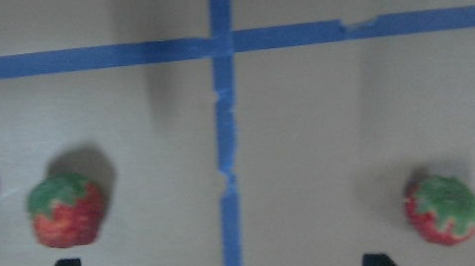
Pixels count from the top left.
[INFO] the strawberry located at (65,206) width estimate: 3cm.
